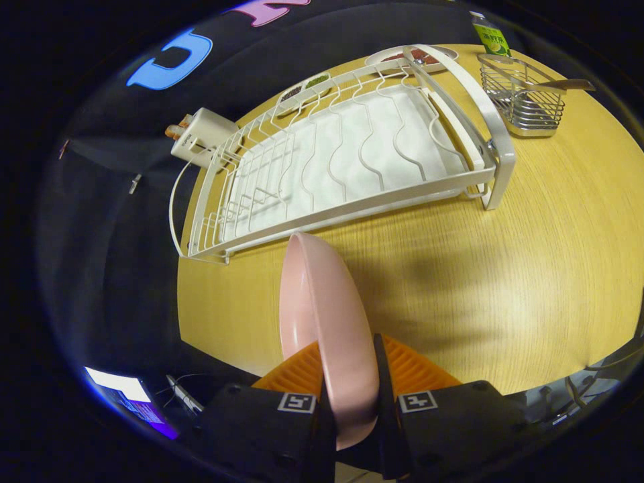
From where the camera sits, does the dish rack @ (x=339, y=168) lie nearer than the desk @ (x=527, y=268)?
No.
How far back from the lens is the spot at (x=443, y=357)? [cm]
About 13.9 cm from the camera.
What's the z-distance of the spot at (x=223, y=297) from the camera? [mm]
It's about 336 mm away.
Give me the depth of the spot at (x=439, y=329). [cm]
Maybe 14.9 cm.
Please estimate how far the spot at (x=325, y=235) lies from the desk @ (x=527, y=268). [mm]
It comes to 210 mm.
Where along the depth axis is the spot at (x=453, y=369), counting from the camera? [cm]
It's about 12.9 cm away.
